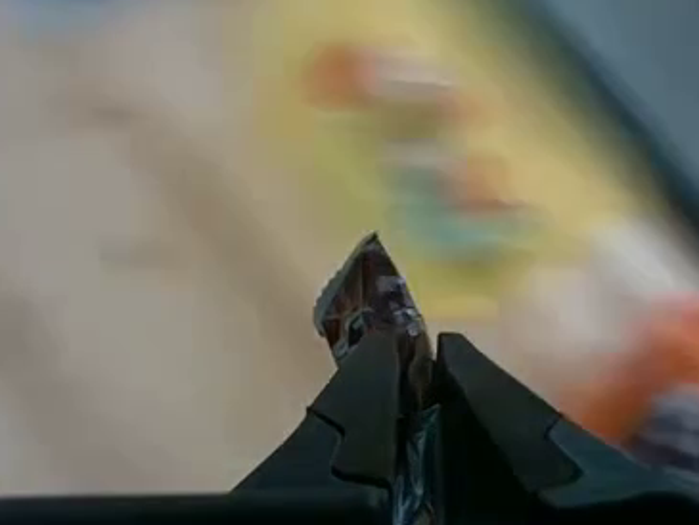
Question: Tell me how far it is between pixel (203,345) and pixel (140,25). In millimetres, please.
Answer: 178

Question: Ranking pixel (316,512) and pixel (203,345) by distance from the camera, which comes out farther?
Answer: pixel (203,345)

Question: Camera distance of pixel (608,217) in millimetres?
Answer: 376

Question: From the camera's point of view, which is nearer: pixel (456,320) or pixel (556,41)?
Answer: pixel (456,320)

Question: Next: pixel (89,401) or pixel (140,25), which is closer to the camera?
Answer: pixel (89,401)

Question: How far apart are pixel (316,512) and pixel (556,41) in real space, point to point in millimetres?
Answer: 437

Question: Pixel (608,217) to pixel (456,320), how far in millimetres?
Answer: 128

